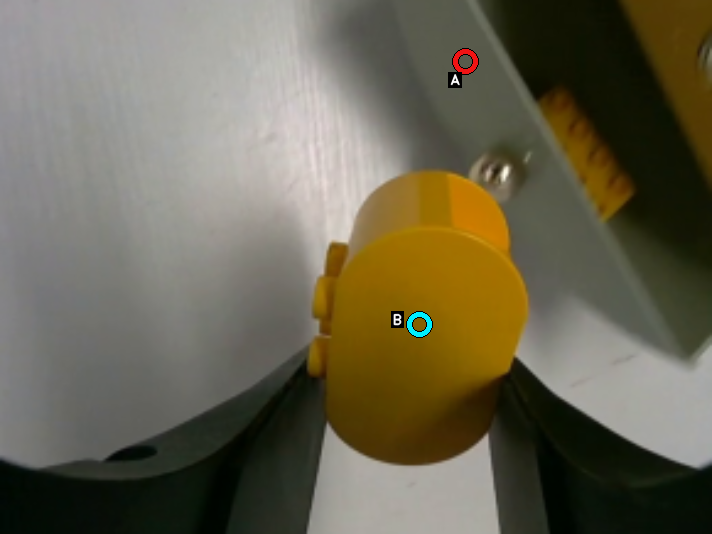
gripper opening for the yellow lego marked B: 4 centimetres
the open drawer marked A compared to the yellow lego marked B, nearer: the yellow lego
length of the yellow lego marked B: 7 centimetres
